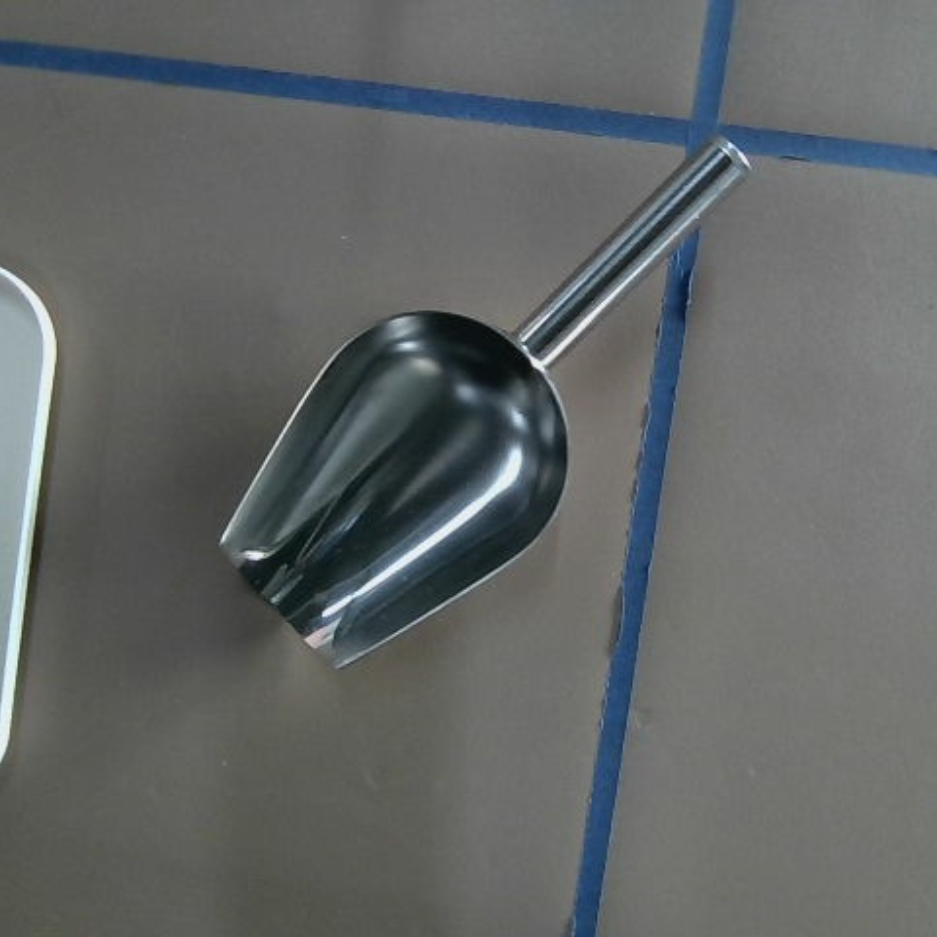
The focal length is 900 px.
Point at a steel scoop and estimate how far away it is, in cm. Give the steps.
Location: (412, 473)
Edges: (275, 606), (735, 147)
Span in pixels = √((735 - 275)² + (606 - 147)²) = 650 px
Physical span ≈ 23.5 cm
Depth = focal length · physical span / span in pixels = 900 · 23.5 / 650 = 32.5 cm
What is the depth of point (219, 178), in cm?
36.2
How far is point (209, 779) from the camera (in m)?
0.372
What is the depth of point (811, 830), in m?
0.357
